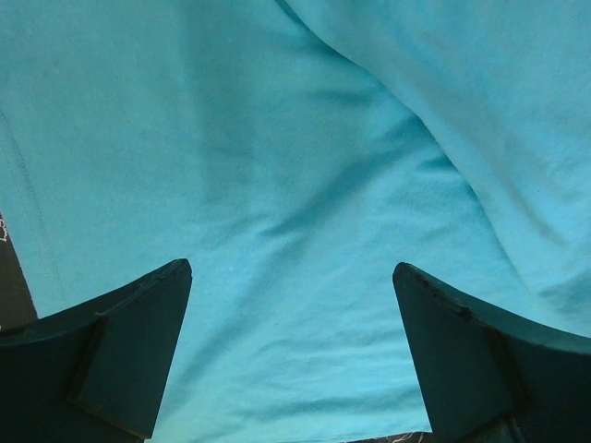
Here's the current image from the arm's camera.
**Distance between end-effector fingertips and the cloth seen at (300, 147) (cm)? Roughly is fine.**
about 7 centimetres

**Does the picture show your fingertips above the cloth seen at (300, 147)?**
no

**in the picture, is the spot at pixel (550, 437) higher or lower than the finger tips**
lower

